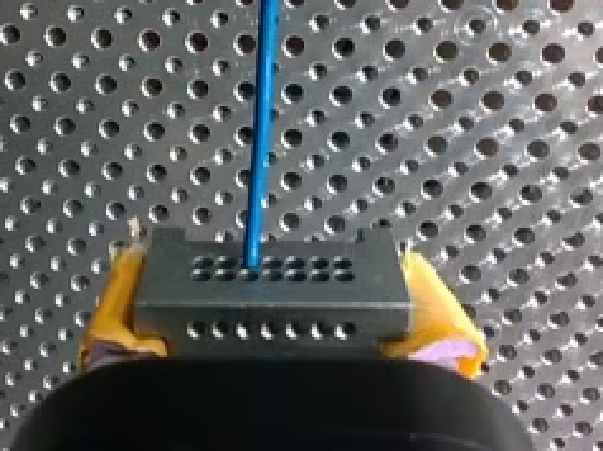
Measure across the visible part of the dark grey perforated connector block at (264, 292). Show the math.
Real size ≈ 3.9 cm
Edges: (138, 291), (406, 294)
Size in the image = √((406 − 138)² + (294 − 291)²) = 268 px
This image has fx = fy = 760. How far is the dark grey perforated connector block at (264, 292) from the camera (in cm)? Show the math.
Depth = focal length × real size ÷ size in the image = 760 × 3.9 ÷ 268 = 11.1 cm
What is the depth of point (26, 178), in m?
0.347
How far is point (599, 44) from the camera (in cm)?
29.3
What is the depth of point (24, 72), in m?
0.327
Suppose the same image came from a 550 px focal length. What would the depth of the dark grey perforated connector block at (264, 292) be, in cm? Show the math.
Depth = focal length × real size ÷ size in the image = 550 × 3.9 ÷ 268 = 8.0 cm
